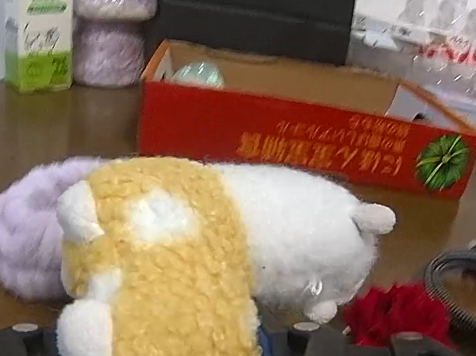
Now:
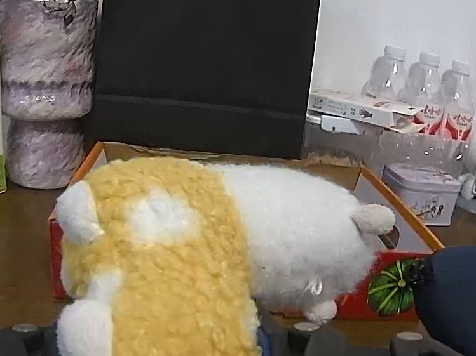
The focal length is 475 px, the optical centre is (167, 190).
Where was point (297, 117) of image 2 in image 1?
[344, 30]
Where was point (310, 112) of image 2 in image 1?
[354, 28]
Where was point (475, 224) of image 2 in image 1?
out of view
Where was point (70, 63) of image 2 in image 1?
out of view
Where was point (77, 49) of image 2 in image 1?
out of view
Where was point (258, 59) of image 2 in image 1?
out of view
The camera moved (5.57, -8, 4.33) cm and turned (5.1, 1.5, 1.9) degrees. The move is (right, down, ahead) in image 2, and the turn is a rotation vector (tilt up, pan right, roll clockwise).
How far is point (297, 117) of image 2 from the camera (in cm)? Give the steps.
Same point in image 1: (344, 30)
Lens distortion: too large to triangulate
Depth ≈ 54.9 cm
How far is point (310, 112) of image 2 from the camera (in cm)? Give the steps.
Same point in image 1: (354, 28)
Lens distortion: too large to triangulate
Depth ≈ 57.6 cm
